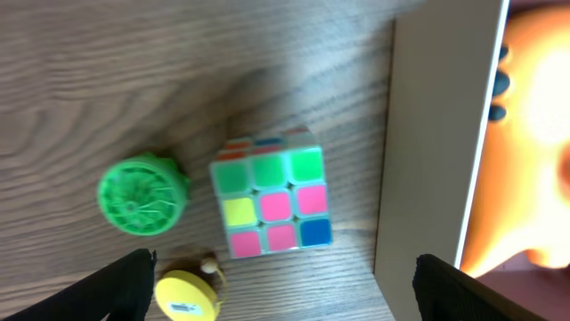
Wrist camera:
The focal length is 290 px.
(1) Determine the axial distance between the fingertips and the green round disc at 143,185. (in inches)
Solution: Approximately 3.3 inches.
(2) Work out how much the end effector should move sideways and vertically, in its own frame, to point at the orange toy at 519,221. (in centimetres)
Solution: Right: 12.5 centimetres / down: 2.4 centimetres.
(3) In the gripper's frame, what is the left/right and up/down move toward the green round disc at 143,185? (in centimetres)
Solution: Left: 8.8 centimetres / down: 2.0 centimetres.
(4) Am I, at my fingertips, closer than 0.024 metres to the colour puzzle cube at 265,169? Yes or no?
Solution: No.
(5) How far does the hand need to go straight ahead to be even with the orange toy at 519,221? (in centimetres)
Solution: Approximately 5.3 centimetres.
